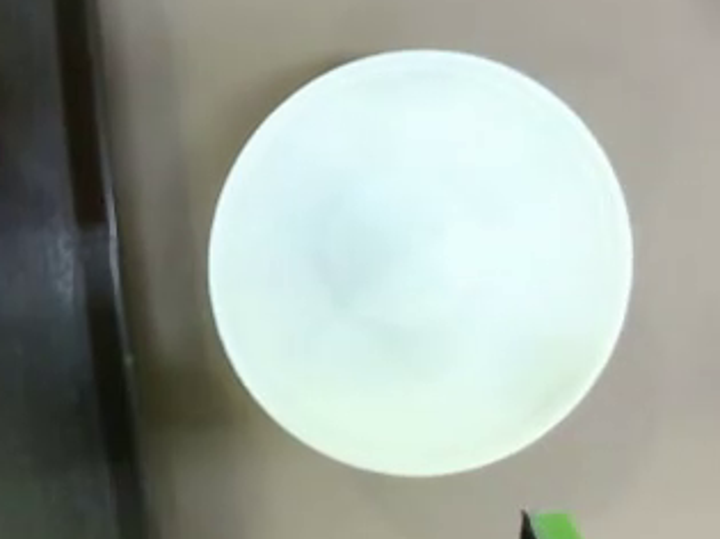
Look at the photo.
How far away does the small white bowl near x=421, y=259 sit from the point where this was shot? A rough figure will do.
It's roughly 25cm from the lens.
what depth is point x=170, y=14 at
A rough figure will do.
Maybe 23cm.
How far off is point x=163, y=288 from point x=366, y=195? A rough figure will do.
My estimate is 7cm.
